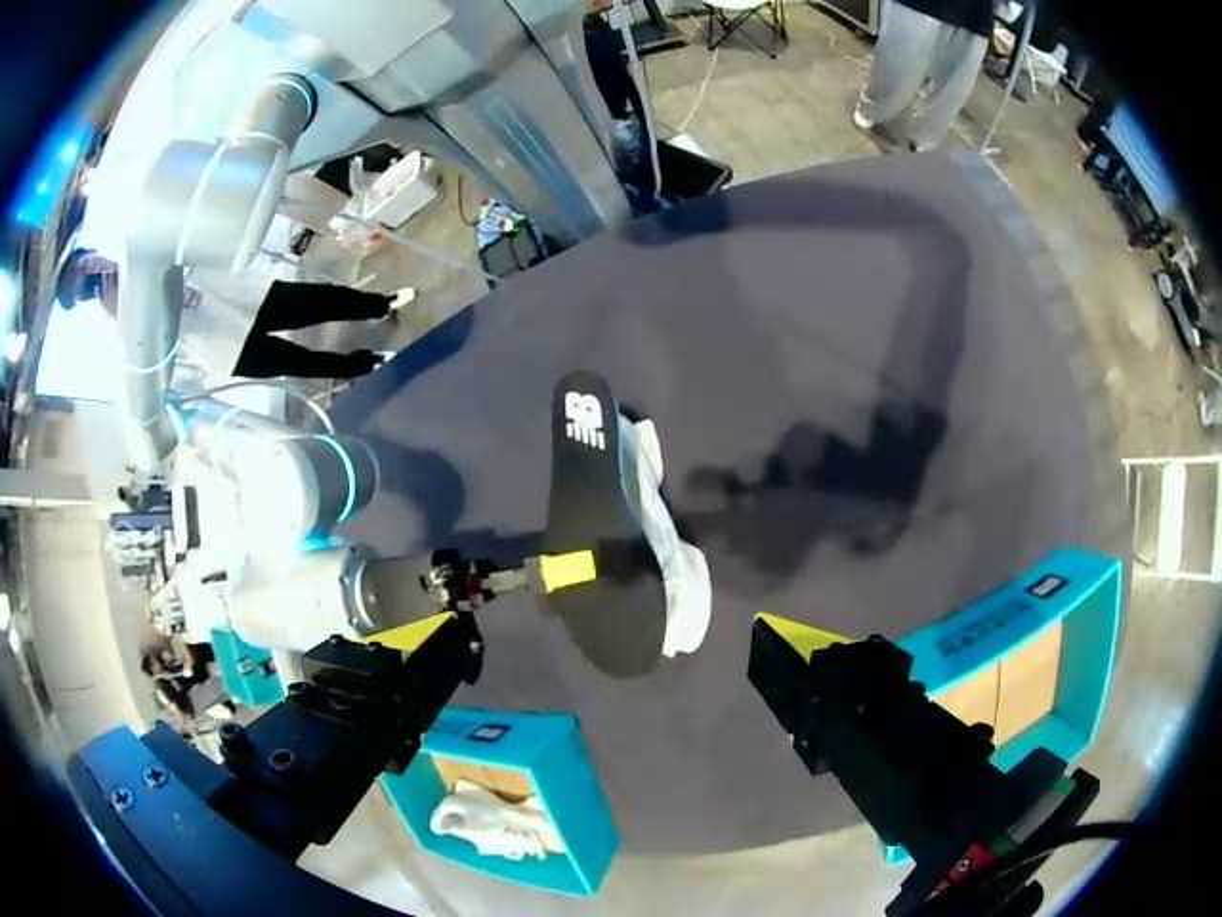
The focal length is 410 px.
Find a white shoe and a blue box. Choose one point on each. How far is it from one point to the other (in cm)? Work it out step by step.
White shoe: at (684, 568), depth ≈ 41.4 cm
Blue box: at (541, 746), depth ≈ 42.1 cm
Offset in the image plane ≈ 29.7 cm
Depth offset = 42.1 - 41.4 = 0.7 cm
Straight-line distance = sqrt(offset in the image plane^2 + depth offset^2) = sqrt(29.7^2 + 0.7^2) = 29.7 cm
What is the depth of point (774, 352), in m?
0.44
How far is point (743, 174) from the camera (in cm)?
115.3
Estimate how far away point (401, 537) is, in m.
0.62
